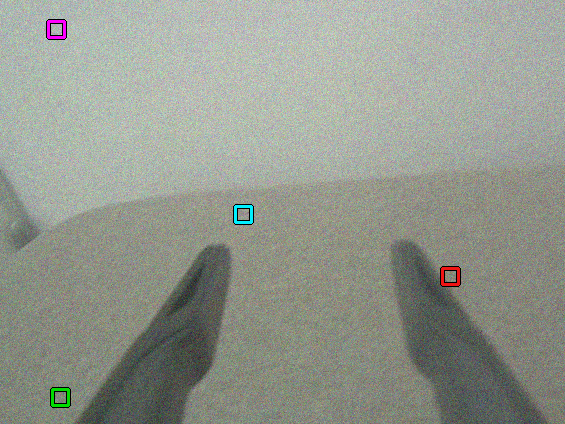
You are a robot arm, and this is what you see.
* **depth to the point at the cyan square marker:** 16 inches
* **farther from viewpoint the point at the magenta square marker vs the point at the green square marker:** the point at the magenta square marker
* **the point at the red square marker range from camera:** 11 inches
